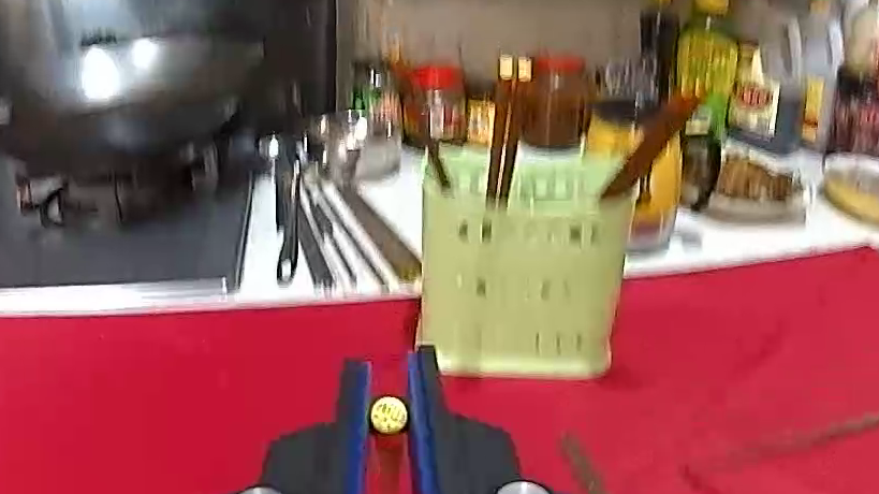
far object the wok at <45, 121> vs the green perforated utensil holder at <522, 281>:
wok
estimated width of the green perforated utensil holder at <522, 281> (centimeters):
13.3
